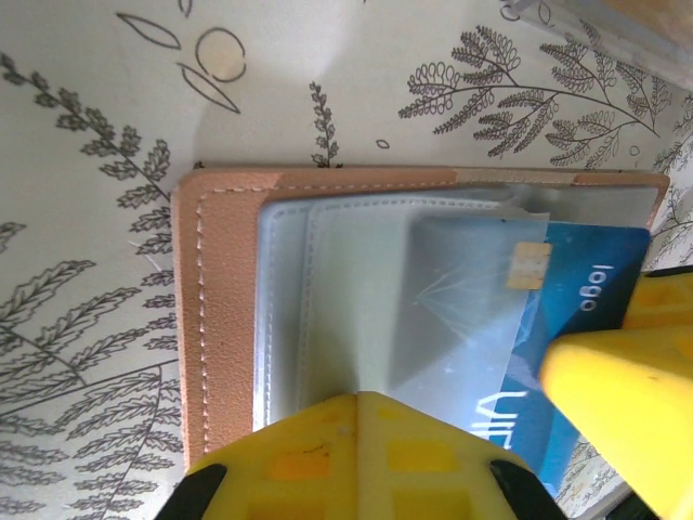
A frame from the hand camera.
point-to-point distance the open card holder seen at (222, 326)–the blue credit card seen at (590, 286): 3.2 in.
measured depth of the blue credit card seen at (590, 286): 3.8 in.
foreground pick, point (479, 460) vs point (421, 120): Point (479, 460).
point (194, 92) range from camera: 2.4 in.
